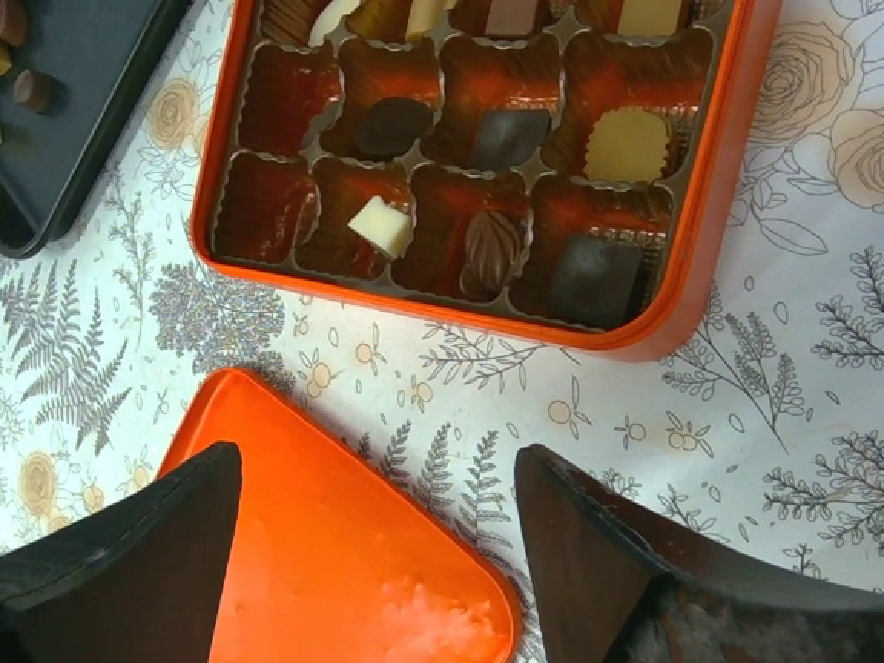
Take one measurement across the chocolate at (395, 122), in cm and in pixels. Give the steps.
Actual size ≈ 2.8 cm
Endpoints: (365, 153), (418, 101)
Apparent size = √((418 − 365)² + (153 − 101)²) = 74 px
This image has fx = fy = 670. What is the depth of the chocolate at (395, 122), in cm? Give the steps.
Distance = focal length × actual size / apparent size = 670 × 2.8 / 74 = 25.4 cm
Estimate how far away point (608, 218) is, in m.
0.221
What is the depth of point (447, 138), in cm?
23.2
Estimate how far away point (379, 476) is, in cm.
26.9
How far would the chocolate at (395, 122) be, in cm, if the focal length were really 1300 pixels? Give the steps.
Distance = focal length × actual size / apparent size = 1300 × 2.8 / 74 = 49.2 cm
